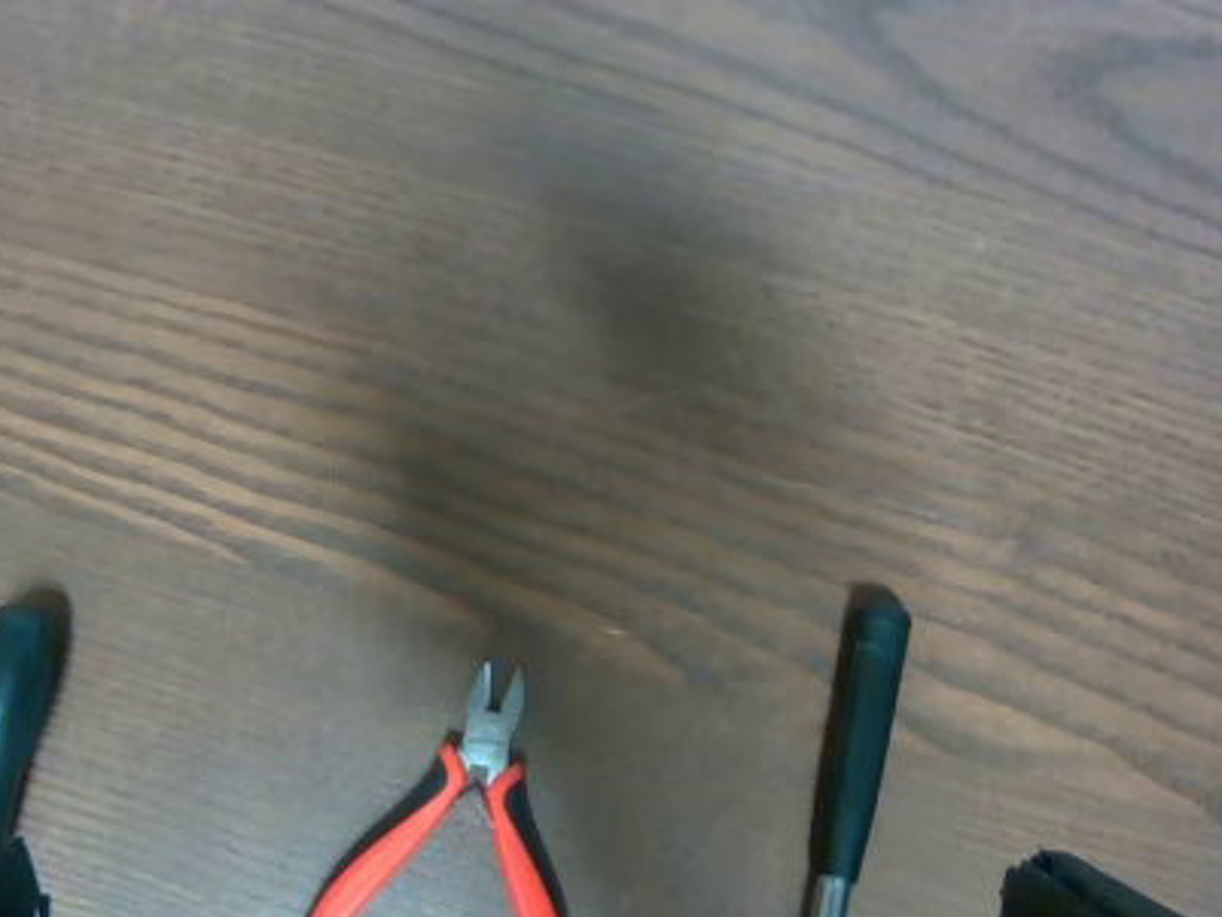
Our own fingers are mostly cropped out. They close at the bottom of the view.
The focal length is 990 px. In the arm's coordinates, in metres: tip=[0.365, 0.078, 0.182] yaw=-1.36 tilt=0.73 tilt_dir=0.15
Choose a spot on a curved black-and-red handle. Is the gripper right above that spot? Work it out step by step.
Curved black-and-red handle: at (385, 848)
Spot straight below the gripper: (479, 852)
Error right in the image ~ -0.025 m
Error up in the image ~ 0.000 m
Image right, in the arm's axes = (cos(yaw), sin(yaw)) = (cos(-1.36), sin(-1.36)) = (0.209, -0.978)
Image up, in the arm's axes = (-sin(yaw), cos(yaw)) = (0.978, 0.209)
Move = error right * image right + error up * image up = -0.025 * (0.209, -0.978) + 0.000 * (0.978, 0.209) = (-0.005, 0.024) m
New position = tip + move = (0.365, 0.078) + (-0.005, 0.024) = (0.360, 0.102) m
Distance to move = sqrt((-0.005)**2 + 0.024**2) = 0.025 m
Lined up (within 0.02 m)? 0.025 >= 0.02, so no
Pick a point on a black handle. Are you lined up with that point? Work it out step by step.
Black handle: at (879, 623)
Spot straight below the gripper: (479, 852)
Error right in the image ~ 0.116 m
Error up in the image ~ 0.066 m
Image right, in the arm's axes = (cos(yaw), sin(yaw)) = (cos(-1.36), sin(-1.36)) = (0.209, -0.978)
Image up, in the arm's axes = (-sin(yaw), cos(yaw)) = (0.978, 0.209)
Move = error right * image right + error up * image up = 0.116 * (0.209, -0.978) + 0.066 * (0.978, 0.209) = (0.089, -0.100) m
New position = tip + move = (0.365, 0.078) + (0.089, -0.100) = (0.454, -0.022) m
Distance to move = sqrt(0.089**2 + (-0.100)**2) = 0.134 m
Lined up (within 0.02 m)? 0.134 >= 0.02, so no
